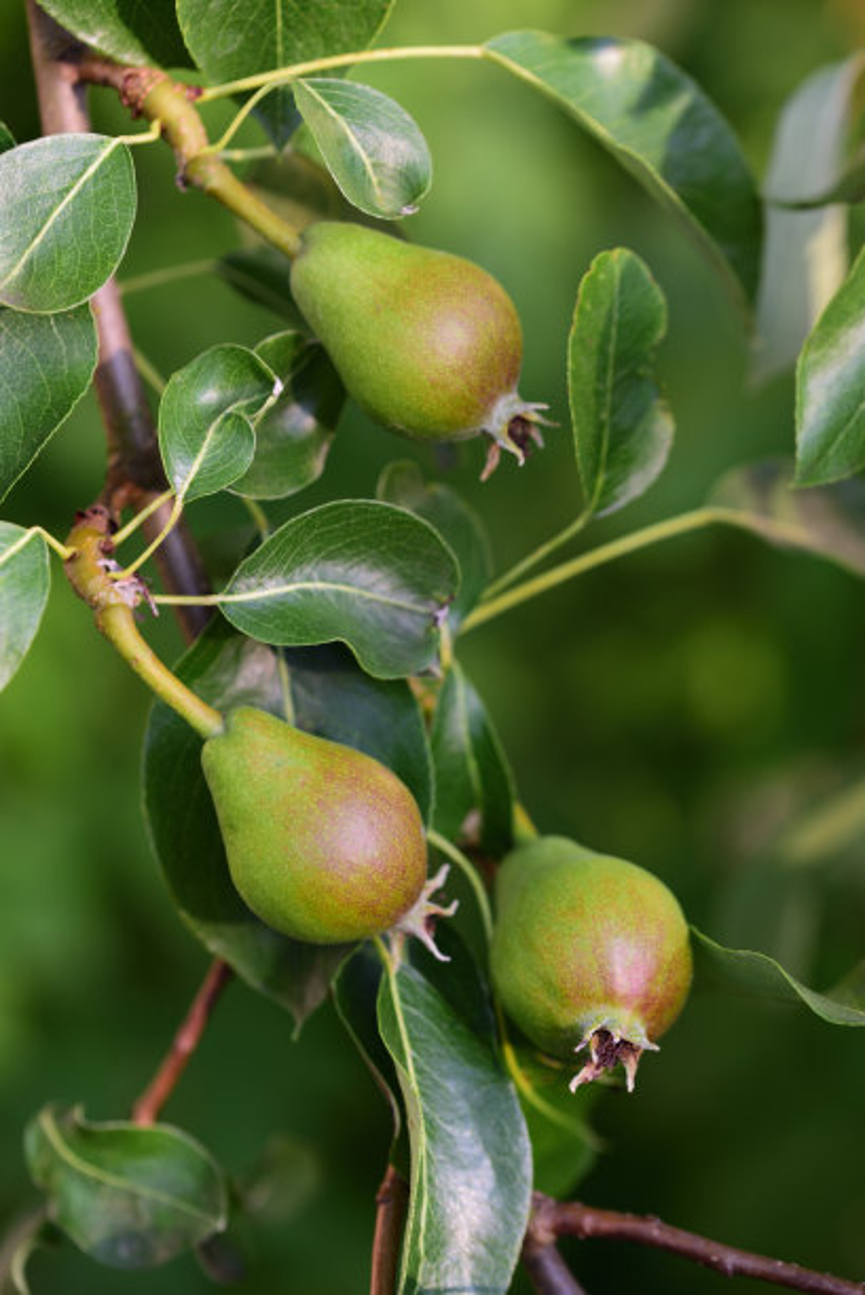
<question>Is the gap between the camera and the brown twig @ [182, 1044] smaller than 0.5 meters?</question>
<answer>Yes</answer>
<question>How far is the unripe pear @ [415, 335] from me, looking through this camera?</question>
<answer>Roughly 0.333 meters</answer>
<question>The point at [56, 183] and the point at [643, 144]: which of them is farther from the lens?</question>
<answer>The point at [643, 144]</answer>
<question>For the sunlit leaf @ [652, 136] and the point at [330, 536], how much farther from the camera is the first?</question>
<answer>Roughly 0.052 meters</answer>
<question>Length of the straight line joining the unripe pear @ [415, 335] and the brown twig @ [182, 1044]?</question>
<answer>Roughly 0.147 meters</answer>
